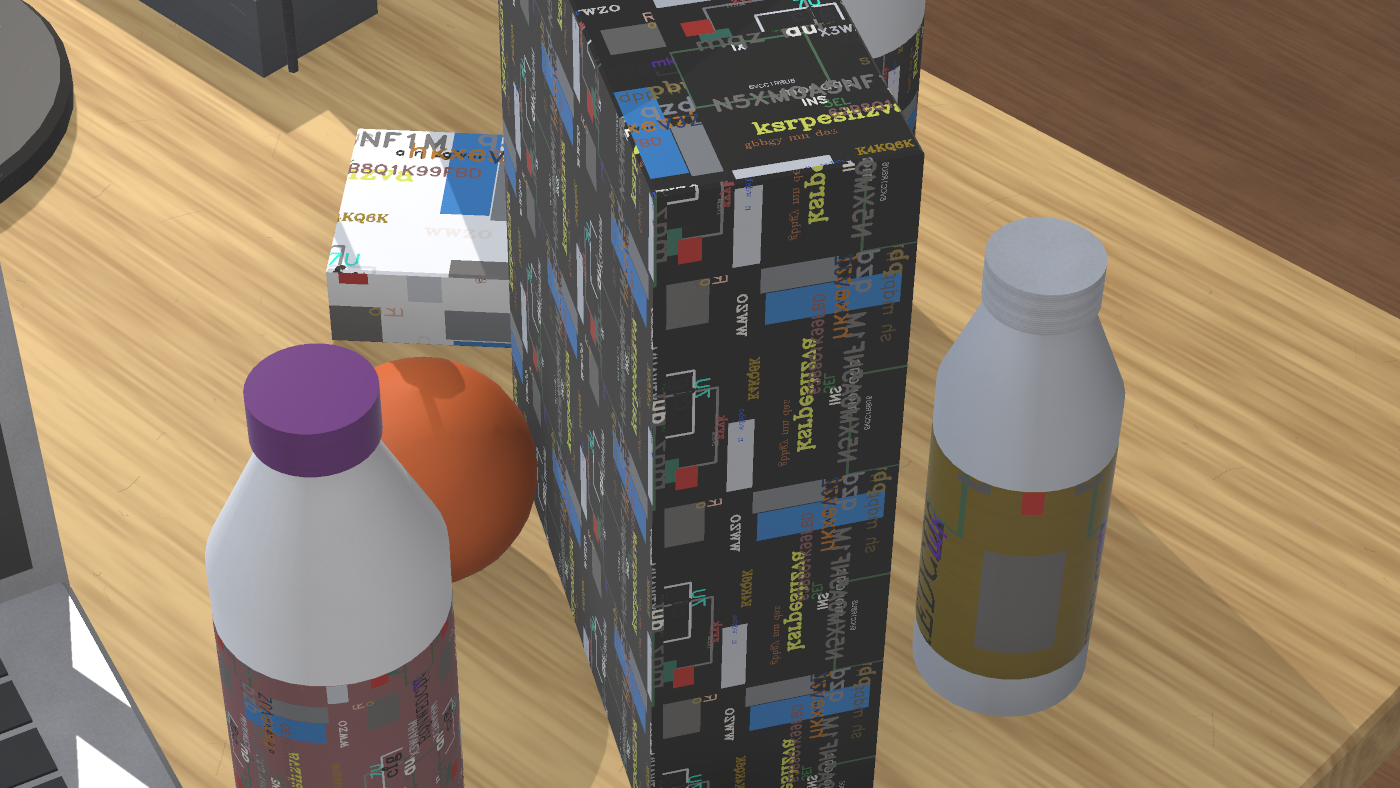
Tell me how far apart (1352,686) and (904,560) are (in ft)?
0.426

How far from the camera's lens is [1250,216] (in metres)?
2.355

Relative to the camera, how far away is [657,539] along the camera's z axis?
0.702 metres

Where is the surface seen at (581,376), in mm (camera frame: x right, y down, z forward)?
(-30, -4, 756)

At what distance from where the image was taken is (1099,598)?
2.775 feet

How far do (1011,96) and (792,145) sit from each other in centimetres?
184.7

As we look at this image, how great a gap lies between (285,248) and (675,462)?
11.96 inches

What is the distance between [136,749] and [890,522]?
0.700ft

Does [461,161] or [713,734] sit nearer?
[713,734]

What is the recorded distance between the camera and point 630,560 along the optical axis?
2.407 feet

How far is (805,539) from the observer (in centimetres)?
71.6

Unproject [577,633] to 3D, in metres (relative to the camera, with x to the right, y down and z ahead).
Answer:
(-0.034, 0.067, 0.833)

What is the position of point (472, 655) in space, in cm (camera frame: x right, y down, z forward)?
(-6.3, 7.2, 82.7)

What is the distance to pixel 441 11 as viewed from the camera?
105.3cm

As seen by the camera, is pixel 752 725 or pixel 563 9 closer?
pixel 563 9

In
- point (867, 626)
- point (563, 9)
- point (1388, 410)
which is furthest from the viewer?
point (1388, 410)

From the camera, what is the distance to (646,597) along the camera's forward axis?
721 millimetres

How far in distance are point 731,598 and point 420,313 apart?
22.4 centimetres

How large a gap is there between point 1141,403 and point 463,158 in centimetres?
22.6

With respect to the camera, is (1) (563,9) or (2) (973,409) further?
(2) (973,409)

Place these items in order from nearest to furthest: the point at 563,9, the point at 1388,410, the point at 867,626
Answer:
the point at 563,9, the point at 867,626, the point at 1388,410

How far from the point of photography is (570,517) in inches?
31.94

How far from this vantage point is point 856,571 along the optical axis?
0.728m
